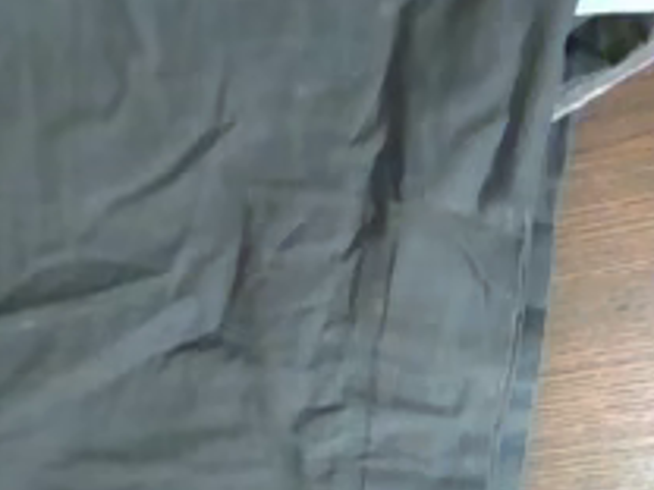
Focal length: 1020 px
**distance camera the spot at pixel column 545, row 7
[meters]**
The range from the camera to the spot at pixel column 545, row 7 is 0.337 m.

**Estimate, in the real 3D scene, the distance from the spot at pixel column 545, row 7 to the spot at pixel column 99, row 472. [meters]**
The direct distance between the spot at pixel column 545, row 7 and the spot at pixel column 99, row 472 works out to 0.226 m.

**Camera distance of the spot at pixel column 99, row 472? [meters]**
The z-distance from the camera to the spot at pixel column 99, row 472 is 0.374 m.

**What's the z-distance of the spot at pixel column 624, row 444 from the camera? [meters]**
The camera sees the spot at pixel column 624, row 444 at a depth of 0.372 m.

**How long would a straight line from the spot at pixel column 7, row 102 to the spot at pixel column 624, row 444 be? [meters]**
The actual distance between the spot at pixel column 7, row 102 and the spot at pixel column 624, row 444 is close to 0.247 m.

**From this vantage point, how far off is the spot at pixel column 545, row 73? [meters]**
The camera sees the spot at pixel column 545, row 73 at a depth of 0.343 m.

**Find the depth of the spot at pixel column 212, row 435. [meters]**
In this image, the depth of the spot at pixel column 212, row 435 is roughly 0.371 m.

